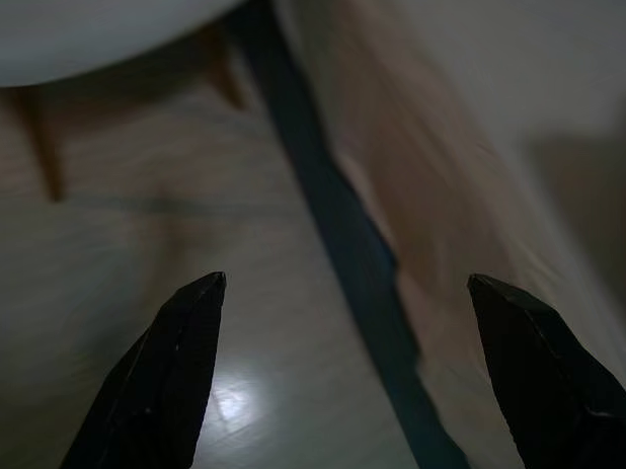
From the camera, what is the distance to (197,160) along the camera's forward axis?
2.659 ft

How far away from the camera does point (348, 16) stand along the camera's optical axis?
0.422 m

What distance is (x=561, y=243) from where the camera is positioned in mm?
315

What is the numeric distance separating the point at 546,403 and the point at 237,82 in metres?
0.872

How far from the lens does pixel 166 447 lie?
7.0cm

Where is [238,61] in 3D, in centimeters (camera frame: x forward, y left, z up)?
(84.6, 15.5, 36.1)

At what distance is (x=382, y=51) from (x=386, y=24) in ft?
0.078

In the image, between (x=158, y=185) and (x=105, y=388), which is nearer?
(x=105, y=388)

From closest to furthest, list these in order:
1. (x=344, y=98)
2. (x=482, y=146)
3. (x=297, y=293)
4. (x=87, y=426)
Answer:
(x=87, y=426)
(x=482, y=146)
(x=344, y=98)
(x=297, y=293)

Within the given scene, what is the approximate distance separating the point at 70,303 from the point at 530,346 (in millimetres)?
868

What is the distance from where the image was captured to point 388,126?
0.431m

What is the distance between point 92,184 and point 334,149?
1.695ft

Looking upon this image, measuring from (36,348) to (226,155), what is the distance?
0.515 metres

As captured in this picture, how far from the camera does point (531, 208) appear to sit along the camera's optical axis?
321mm

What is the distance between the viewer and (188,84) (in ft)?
2.745

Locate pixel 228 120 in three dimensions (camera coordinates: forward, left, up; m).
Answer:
(0.835, 0.173, 0.235)

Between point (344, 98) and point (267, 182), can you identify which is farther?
point (267, 182)

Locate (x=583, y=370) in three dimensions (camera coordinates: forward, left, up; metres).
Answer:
(0.071, -0.048, -0.024)

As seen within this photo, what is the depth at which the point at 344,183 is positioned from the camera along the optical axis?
1.906 ft

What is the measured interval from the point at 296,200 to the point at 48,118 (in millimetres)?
514

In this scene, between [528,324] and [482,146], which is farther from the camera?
[482,146]

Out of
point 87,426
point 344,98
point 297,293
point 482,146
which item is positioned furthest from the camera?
point 297,293

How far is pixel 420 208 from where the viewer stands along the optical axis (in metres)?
0.419
